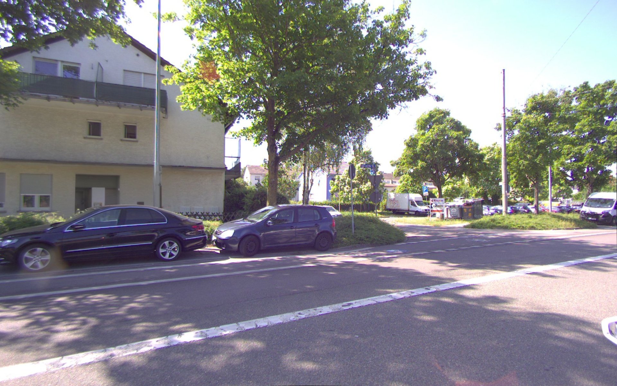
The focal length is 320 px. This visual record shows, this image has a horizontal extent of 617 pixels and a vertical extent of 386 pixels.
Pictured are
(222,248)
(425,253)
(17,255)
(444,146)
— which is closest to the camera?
(17,255)

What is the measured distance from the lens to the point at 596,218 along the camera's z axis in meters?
24.5

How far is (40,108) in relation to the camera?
1529 centimetres

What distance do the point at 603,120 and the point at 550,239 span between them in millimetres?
24491

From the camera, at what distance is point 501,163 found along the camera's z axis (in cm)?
2254

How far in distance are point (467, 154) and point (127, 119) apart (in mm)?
27423

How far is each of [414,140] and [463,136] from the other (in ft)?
13.2

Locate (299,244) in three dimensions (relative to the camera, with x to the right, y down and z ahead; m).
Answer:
(-0.38, 1.65, 11.00)

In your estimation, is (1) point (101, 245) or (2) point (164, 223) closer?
(1) point (101, 245)

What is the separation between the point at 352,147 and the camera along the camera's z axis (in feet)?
73.2

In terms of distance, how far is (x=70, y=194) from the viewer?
1597cm

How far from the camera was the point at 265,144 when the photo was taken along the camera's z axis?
43.4 feet

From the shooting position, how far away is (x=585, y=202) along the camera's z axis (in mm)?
25409

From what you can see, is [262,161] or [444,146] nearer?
[262,161]

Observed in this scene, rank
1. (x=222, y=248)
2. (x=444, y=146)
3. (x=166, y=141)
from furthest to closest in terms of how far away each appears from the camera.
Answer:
(x=444, y=146) → (x=166, y=141) → (x=222, y=248)

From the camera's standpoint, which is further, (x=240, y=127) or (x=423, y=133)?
(x=423, y=133)

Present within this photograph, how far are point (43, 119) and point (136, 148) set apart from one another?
4.13 meters

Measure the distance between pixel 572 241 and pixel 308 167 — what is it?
14.6 meters

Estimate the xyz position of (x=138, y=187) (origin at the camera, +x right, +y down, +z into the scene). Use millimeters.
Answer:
(-9193, -430, 16867)

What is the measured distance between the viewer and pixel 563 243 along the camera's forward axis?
10.9m

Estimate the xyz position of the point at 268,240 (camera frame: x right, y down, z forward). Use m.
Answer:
(-1.32, 1.33, 9.76)

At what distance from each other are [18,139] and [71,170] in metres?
2.47

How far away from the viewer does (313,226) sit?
413 inches
